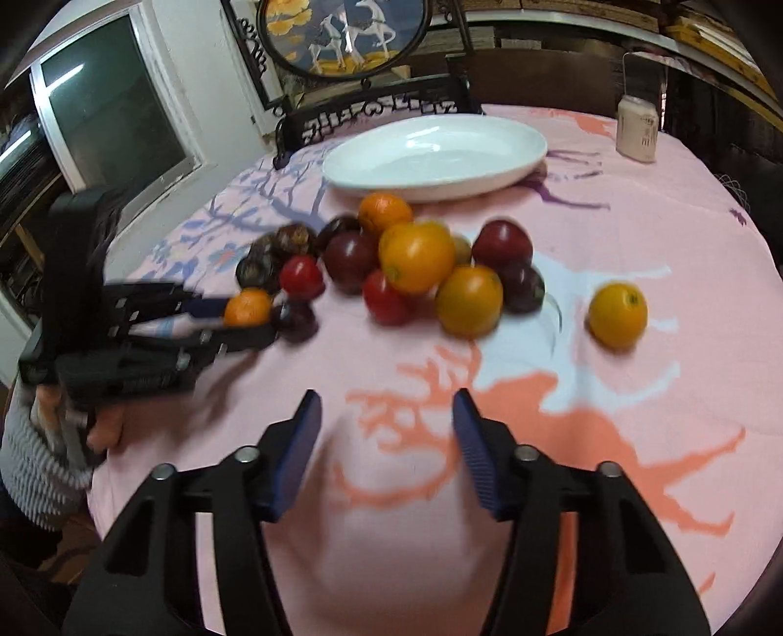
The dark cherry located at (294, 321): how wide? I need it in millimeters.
About 25 mm.
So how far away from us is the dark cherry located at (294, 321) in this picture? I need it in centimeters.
About 17.9 cm.
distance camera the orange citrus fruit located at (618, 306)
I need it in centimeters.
About 11.5 cm.
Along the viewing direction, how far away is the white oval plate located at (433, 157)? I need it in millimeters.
About 332 mm.
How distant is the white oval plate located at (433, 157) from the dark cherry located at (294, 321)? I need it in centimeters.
About 27.7 cm.
